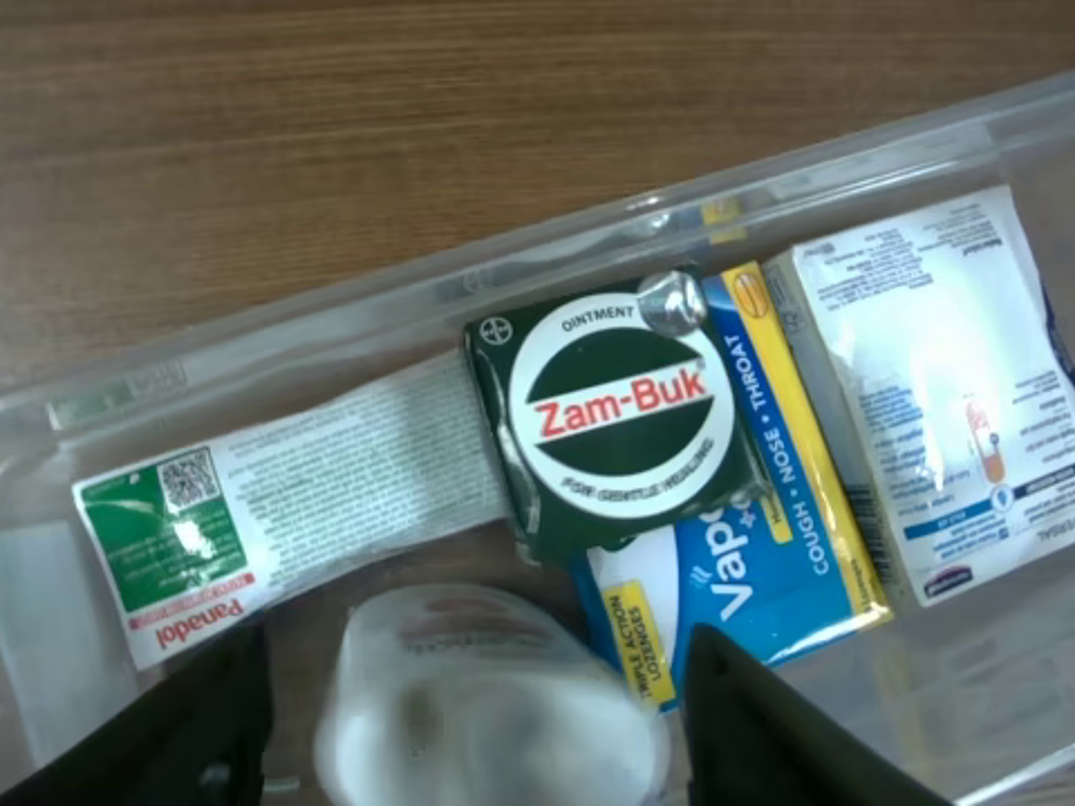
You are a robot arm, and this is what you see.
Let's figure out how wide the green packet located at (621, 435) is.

roughly 61 millimeters

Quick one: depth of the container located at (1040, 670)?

roughly 250 millimeters

